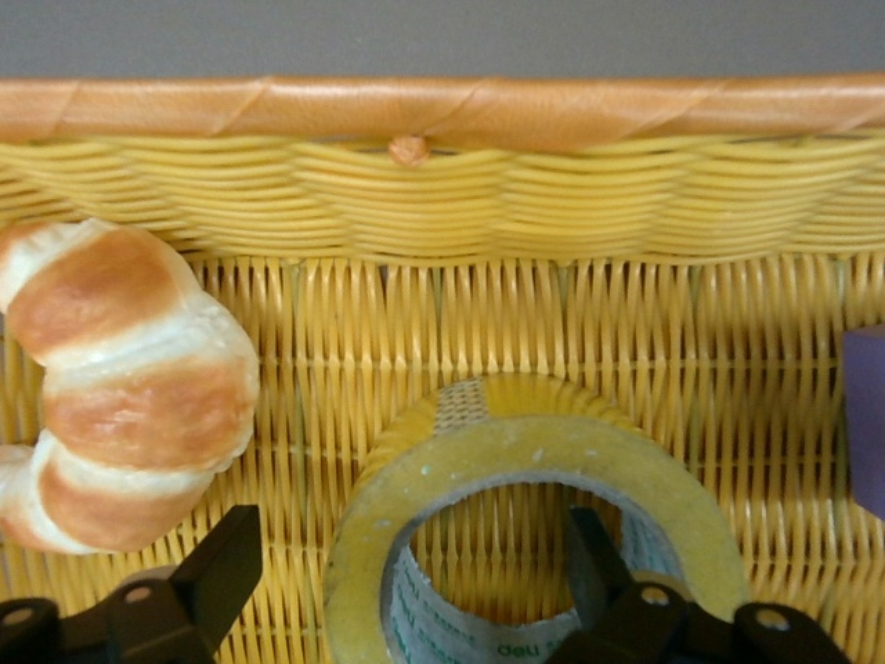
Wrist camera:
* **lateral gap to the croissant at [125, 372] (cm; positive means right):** -7.0
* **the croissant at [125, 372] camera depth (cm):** 13.3
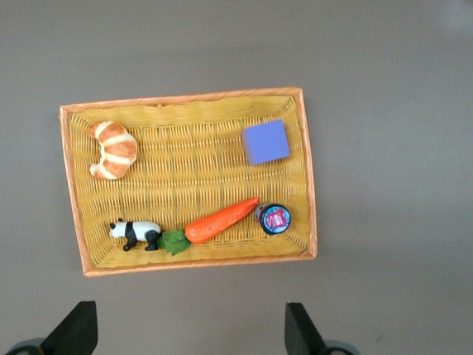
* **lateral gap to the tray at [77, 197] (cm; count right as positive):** -21.3
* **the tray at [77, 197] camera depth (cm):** 53.1
